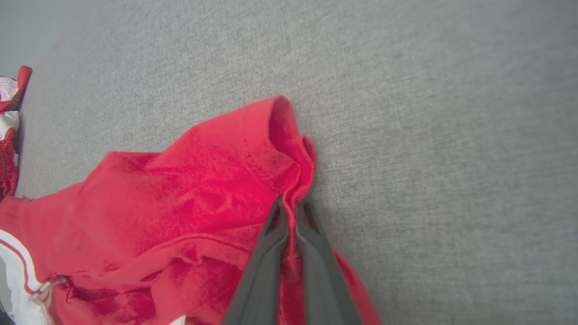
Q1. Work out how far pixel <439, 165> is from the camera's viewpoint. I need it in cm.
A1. ~7.6 centimeters.

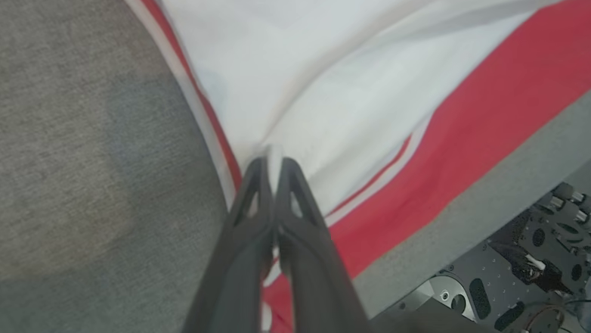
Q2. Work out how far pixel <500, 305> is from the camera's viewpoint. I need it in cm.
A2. ~57.0 centimeters.

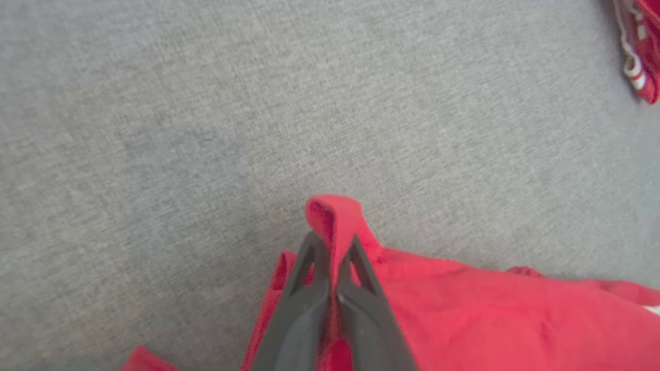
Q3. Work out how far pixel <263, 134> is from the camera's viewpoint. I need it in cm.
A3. ~12.5 centimeters.

